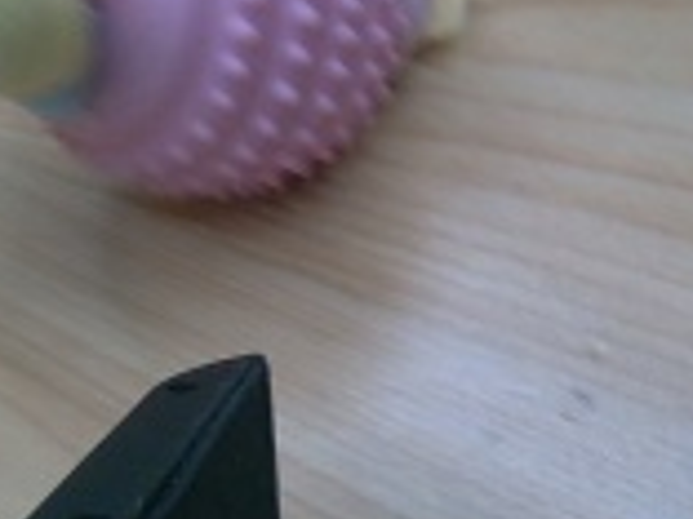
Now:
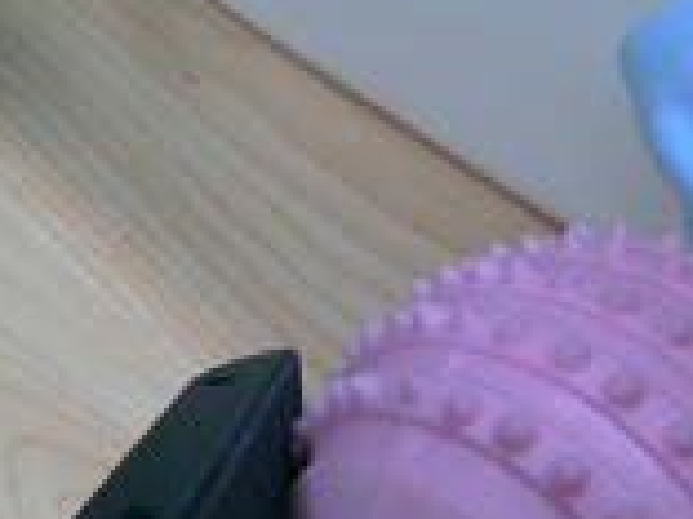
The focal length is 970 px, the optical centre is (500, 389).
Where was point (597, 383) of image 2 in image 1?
moved
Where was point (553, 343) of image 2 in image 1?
moved
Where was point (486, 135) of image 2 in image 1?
out of view
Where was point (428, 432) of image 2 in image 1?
moved
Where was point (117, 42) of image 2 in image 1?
out of view
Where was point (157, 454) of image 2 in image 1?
on the gripper
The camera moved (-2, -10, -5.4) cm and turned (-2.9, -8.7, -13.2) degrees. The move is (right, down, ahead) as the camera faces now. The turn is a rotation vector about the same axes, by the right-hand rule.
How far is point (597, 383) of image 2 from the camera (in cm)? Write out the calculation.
In image 1: it moved, so can't triangulate
Depth ≈ 7.8 cm
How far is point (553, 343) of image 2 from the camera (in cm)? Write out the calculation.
In image 1: it moved, so can't triangulate
Depth ≈ 8.1 cm
